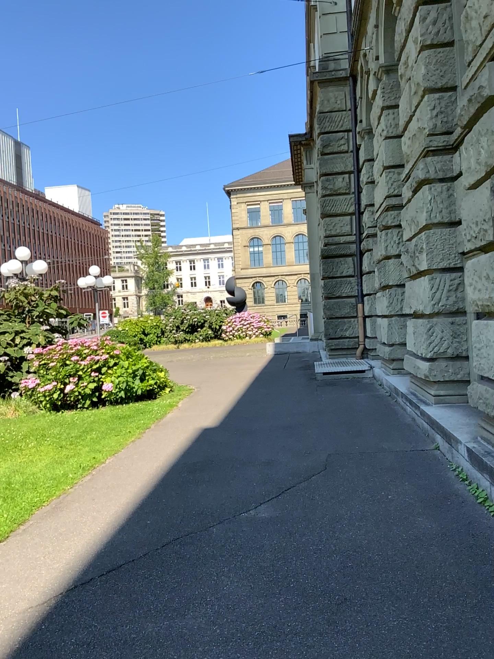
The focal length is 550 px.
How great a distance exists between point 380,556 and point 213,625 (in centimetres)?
112

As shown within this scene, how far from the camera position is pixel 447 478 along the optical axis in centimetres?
446

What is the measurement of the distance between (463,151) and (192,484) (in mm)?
3616

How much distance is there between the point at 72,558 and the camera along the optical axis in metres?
3.50

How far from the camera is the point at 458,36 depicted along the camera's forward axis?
4742 millimetres

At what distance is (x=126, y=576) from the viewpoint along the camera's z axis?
3201mm

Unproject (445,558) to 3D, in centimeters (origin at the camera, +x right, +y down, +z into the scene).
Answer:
(114, 135, 314)

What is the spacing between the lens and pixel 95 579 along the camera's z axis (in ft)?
10.5

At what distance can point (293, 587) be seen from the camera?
9.67 feet

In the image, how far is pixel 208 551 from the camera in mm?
3467

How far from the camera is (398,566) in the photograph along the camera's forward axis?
3.09 meters

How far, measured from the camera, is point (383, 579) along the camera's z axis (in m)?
2.96

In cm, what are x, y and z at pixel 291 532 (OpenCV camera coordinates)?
(30, 140, 366)

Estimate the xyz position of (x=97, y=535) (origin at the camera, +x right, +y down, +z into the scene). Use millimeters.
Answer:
(-1037, 1491, 3844)
